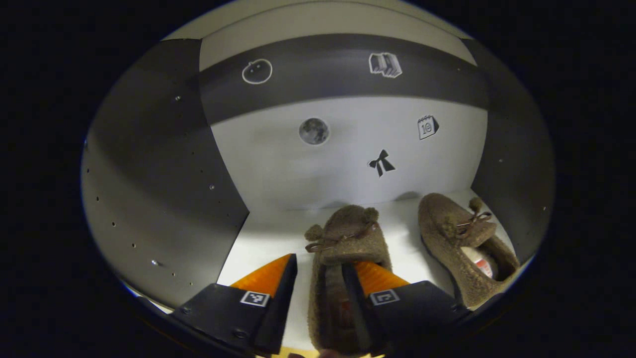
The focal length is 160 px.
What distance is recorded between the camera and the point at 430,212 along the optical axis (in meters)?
0.17

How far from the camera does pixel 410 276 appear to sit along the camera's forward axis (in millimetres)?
140

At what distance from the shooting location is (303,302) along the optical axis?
0.446 ft

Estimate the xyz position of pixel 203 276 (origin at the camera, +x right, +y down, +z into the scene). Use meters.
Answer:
(-0.153, 0.143, 0.133)

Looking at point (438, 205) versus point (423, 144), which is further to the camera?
point (423, 144)

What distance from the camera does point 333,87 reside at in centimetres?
15.8

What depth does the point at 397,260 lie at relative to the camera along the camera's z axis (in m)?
0.17

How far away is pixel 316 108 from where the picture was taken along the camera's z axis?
0.18m

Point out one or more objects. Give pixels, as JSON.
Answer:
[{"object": "bow", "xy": [344, 238]}]

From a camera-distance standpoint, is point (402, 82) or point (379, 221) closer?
point (402, 82)

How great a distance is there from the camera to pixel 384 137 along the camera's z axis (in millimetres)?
194

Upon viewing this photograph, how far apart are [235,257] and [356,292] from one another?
0.685 feet

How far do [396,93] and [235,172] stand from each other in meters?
0.27

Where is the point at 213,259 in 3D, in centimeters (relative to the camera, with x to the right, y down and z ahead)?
(-15.2, 12.7, 16.6)

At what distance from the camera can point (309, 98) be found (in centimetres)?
16.7

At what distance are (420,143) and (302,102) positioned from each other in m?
0.18

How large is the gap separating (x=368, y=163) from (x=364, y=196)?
0.07m

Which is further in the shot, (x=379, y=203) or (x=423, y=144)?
(x=379, y=203)
